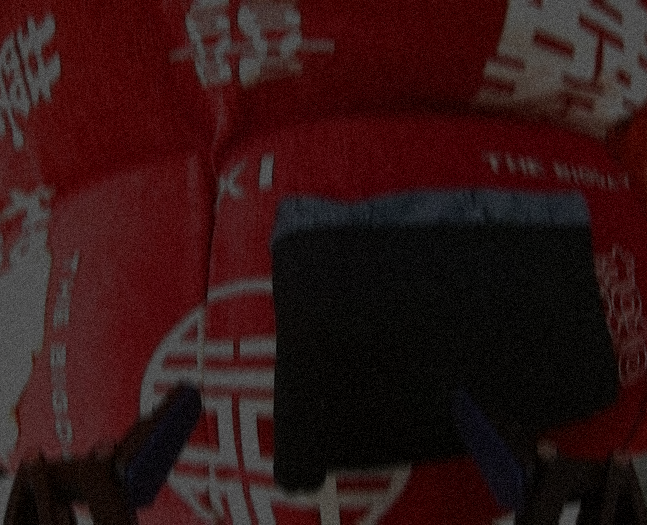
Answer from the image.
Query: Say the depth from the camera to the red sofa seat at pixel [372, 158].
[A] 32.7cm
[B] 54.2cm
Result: A
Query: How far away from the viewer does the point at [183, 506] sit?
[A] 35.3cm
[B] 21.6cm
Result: B
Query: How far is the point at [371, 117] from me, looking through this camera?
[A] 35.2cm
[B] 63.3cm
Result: A
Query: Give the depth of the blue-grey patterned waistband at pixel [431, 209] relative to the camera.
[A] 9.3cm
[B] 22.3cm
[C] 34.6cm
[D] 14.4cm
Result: B
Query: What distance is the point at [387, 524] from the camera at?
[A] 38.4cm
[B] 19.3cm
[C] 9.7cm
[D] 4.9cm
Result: B
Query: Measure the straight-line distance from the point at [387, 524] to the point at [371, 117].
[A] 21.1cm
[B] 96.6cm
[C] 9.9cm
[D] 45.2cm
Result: D
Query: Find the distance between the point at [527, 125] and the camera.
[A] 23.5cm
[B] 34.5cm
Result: B
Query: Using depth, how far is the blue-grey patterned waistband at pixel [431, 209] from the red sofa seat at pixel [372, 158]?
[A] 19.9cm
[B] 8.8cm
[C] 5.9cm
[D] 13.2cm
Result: D
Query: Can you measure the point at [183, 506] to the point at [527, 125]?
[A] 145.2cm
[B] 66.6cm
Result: B
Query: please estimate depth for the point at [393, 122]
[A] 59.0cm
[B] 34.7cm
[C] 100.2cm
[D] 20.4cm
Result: B
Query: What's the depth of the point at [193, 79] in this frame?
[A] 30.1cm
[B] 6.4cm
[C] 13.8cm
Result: A
